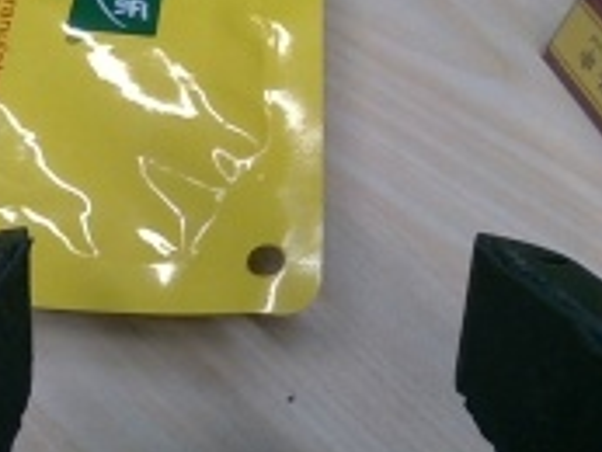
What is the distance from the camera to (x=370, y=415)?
0.469ft

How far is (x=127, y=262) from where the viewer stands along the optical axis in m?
0.141

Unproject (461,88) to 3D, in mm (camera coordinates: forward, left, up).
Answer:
(187, -37, 32)

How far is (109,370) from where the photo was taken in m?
0.138

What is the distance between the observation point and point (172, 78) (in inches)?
6.01

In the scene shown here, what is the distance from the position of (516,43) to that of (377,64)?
3.7 cm

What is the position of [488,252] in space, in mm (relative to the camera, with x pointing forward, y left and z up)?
(97, -22, -3)

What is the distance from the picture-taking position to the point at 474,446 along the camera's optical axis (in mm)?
144

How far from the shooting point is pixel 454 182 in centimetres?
17.3

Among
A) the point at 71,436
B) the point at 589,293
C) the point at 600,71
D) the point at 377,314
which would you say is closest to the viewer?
the point at 589,293

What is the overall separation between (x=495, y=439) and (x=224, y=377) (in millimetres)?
60

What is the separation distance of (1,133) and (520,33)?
13.0 cm

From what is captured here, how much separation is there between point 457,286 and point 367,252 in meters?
0.019

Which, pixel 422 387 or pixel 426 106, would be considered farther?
pixel 426 106

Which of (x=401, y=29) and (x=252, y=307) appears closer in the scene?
(x=252, y=307)

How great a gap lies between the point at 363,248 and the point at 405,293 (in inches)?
0.49

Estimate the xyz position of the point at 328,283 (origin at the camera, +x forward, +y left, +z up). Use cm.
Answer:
(15.5, -0.5, -1.2)

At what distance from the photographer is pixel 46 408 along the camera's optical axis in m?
0.132

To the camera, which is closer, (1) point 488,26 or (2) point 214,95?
(2) point 214,95

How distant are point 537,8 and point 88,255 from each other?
0.439ft

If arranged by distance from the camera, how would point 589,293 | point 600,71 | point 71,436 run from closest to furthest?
point 589,293, point 71,436, point 600,71

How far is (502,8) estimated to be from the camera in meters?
0.203

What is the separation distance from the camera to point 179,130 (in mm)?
150
